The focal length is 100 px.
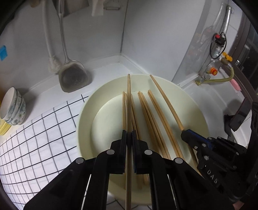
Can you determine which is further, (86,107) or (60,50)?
(60,50)

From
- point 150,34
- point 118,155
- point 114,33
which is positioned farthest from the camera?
point 114,33

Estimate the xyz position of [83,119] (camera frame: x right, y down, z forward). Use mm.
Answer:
(-85, 21, 171)

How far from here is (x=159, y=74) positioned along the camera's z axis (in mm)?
288

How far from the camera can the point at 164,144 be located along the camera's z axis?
0.204m

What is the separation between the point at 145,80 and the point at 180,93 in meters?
0.105

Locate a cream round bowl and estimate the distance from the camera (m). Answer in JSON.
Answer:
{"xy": [87, 116], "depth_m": 0.186}

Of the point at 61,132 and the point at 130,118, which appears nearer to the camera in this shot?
the point at 130,118

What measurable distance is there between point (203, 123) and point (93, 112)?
269 mm

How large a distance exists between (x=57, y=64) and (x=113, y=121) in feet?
0.870

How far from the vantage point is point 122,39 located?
33.8cm

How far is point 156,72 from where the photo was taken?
0.965ft

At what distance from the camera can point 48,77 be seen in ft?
0.844

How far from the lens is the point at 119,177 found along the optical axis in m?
0.158

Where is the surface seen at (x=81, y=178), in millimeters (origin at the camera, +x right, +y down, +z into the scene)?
(-33, 49, 50)

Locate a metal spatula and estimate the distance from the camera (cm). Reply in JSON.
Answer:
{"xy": [72, 76], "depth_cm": 24.6}

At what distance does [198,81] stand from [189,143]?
423 millimetres

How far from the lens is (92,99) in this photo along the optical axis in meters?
0.195

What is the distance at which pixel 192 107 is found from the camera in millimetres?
231

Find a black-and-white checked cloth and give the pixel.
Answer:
(37, 139)
